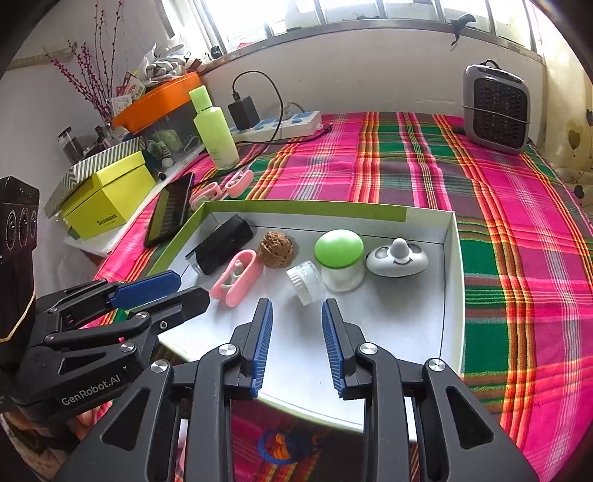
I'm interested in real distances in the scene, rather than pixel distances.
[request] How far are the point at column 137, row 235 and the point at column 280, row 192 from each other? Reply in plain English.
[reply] The distance of the point at column 137, row 235 from the point at column 280, row 192 is about 260 mm.
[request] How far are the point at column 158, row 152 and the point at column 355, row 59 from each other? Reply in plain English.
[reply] The distance of the point at column 158, row 152 from the point at column 355, row 59 is about 563 mm.
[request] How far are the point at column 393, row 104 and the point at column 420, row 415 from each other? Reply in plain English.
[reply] The distance of the point at column 393, row 104 from the point at column 420, row 415 is about 577 mm.
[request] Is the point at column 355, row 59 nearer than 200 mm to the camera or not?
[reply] Nope
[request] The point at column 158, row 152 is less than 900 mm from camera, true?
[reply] Yep
